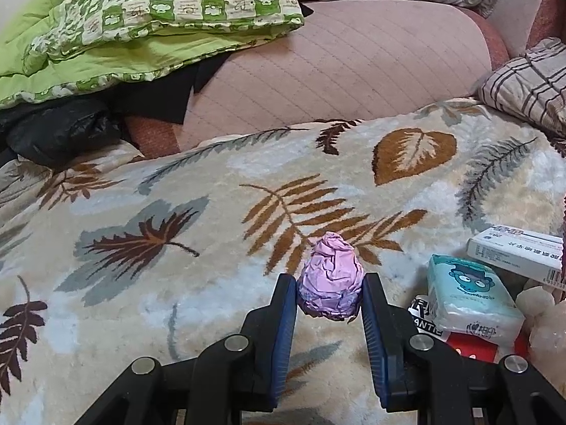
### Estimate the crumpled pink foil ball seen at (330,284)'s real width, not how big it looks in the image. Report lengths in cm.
2.3 centimeters

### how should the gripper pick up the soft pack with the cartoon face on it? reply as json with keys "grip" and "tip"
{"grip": "gentle", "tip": "pinch it by its sides and don't squash it"}

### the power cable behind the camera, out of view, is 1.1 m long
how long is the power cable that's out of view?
1.1 m

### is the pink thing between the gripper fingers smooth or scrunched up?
scrunched up

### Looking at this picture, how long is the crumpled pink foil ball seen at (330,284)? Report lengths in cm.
3.3 centimeters

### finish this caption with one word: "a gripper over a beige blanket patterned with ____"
leaves

